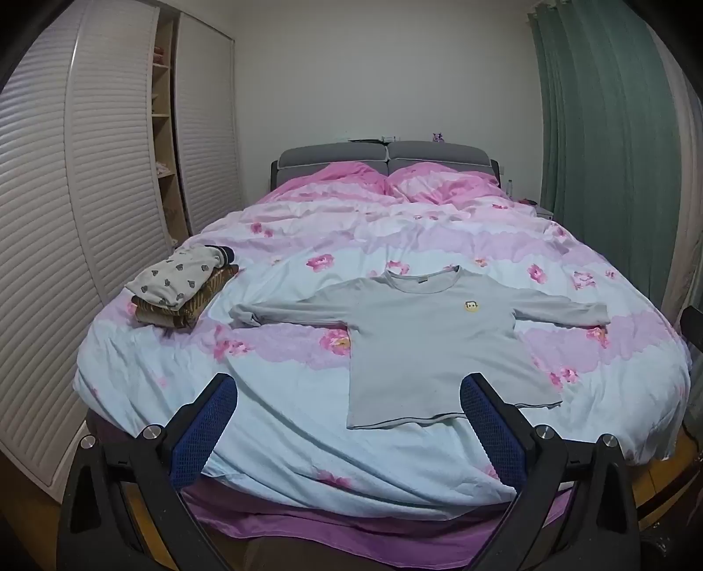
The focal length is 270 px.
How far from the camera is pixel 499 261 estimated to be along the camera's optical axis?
2.125ft

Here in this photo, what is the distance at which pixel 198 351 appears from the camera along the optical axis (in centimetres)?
43.9

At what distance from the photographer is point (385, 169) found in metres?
1.90

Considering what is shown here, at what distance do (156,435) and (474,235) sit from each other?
831 mm

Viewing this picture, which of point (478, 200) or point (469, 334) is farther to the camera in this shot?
point (478, 200)

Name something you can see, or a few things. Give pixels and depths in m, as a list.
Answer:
- grey long-sleeved shirt [421, 343]: 0.446 m
- bed [307, 439]: 0.291 m

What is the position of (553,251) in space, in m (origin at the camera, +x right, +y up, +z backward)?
(0.643, 0.146, -0.658)

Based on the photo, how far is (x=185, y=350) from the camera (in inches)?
17.53

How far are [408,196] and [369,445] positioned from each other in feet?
3.73

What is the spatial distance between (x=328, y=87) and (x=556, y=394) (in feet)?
8.59

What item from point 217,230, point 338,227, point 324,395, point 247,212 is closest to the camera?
point 324,395

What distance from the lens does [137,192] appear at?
3.563ft

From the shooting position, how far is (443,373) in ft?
1.23

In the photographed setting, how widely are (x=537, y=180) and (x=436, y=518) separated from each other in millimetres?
2861

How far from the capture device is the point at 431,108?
186.9 centimetres

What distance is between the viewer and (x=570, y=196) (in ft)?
5.10

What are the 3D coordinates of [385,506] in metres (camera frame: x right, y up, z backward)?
(0.041, -0.230, -0.232)

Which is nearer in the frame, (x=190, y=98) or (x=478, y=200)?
(x=478, y=200)
